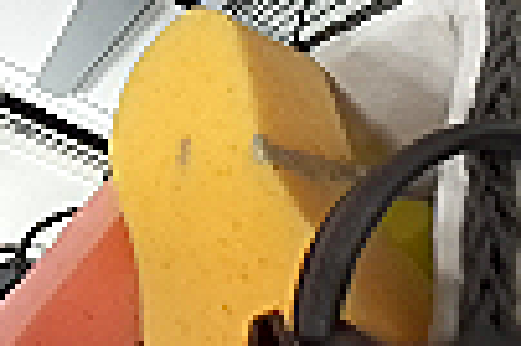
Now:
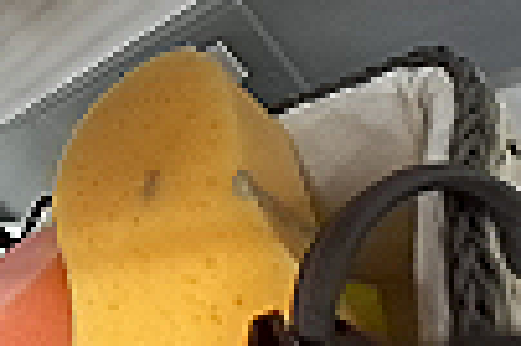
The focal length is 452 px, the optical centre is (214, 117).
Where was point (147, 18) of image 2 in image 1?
out of view
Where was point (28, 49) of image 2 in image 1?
out of view
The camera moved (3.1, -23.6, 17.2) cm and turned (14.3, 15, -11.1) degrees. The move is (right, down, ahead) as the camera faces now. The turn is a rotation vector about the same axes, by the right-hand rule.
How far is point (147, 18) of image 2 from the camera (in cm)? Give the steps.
Match in image 1: out of view, so can't triangulate
Depth by eye ≈ 35.5 cm
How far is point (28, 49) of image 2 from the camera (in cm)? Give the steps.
Match in image 1: out of view, so can't triangulate
Depth by eye ≈ 44.3 cm
